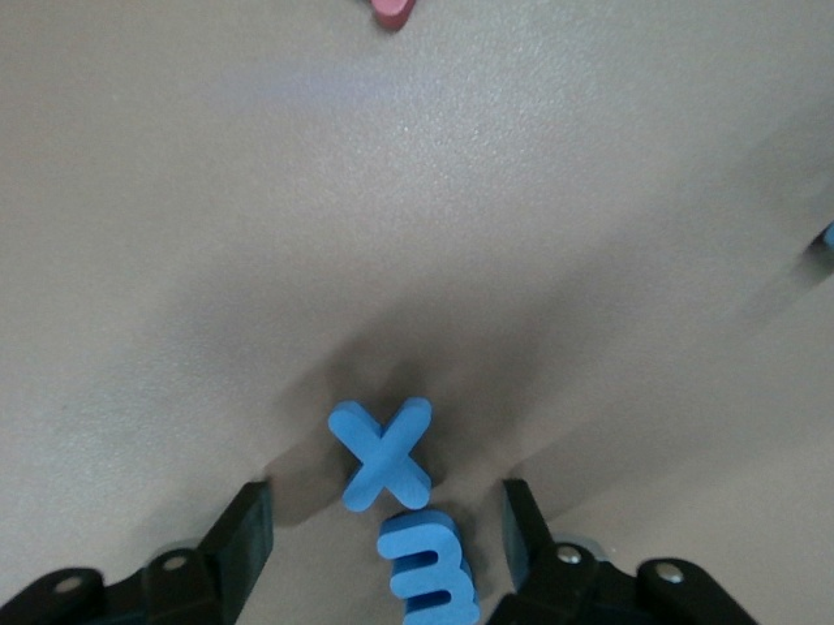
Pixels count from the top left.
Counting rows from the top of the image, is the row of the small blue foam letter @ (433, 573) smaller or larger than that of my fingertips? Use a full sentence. The row number is larger for the small blue foam letter @ (433, 573).
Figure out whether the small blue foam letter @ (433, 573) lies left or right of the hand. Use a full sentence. To center on the small blue foam letter @ (433, 573), the arm must translate right.
